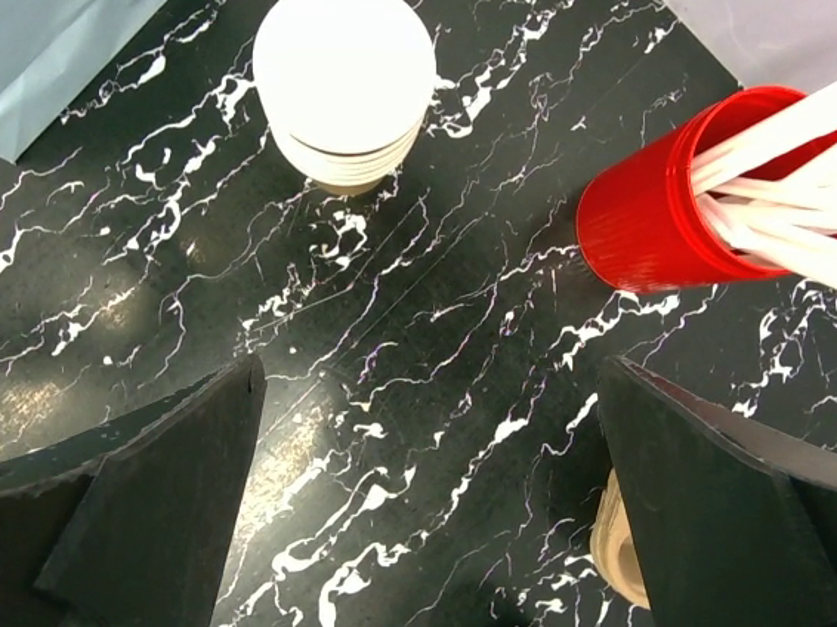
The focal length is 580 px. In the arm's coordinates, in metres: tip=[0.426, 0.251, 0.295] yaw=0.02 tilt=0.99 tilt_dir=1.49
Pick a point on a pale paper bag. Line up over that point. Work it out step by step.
Pale paper bag: at (61, 5)
Spot straight below the gripper: (375, 358)
Gap right in the picture ≈ -0.189 m
Gap up in the picture ≈ 0.207 m
Picture right, in the arm's axes = (cos(yaw), sin(yaw)) = (cos(0.02), sin(0.02)) = (1.000, 0.020)
Picture up, in the arm's axes = (-sin(yaw), cos(yaw)) = (-0.020, 1.000)
Move = gap right × picture right + gap up × picture up = -0.189 × (1.000, 0.020) + 0.207 × (-0.020, 1.000) = (-0.193, 0.203) m
Target = tip + move = (0.426, 0.251) + (-0.193, 0.203) = (0.233, 0.454) m
Distance to move = √((-0.193)² + 0.203²) = 0.280 m
Already lined up (within 0.02 m)? 0.280 ≥ 0.02, so no
